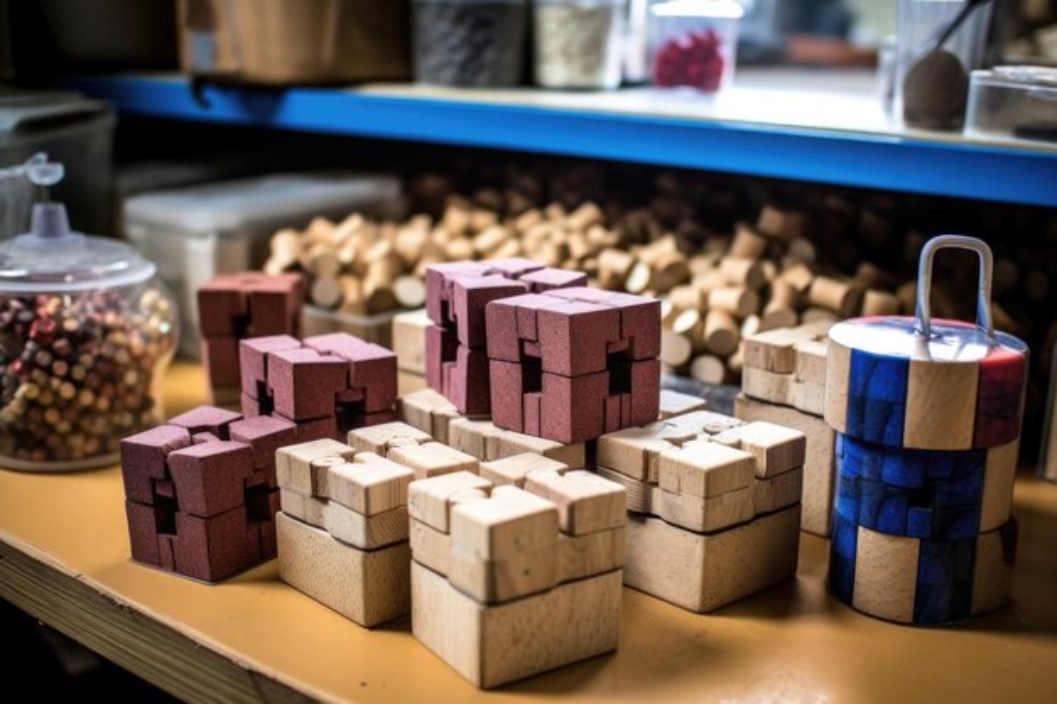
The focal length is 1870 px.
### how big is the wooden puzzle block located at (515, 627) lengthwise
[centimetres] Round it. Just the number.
10

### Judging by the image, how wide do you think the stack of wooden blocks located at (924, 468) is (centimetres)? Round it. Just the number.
9

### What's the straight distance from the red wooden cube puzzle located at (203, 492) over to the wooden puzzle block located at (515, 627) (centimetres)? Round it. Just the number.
21

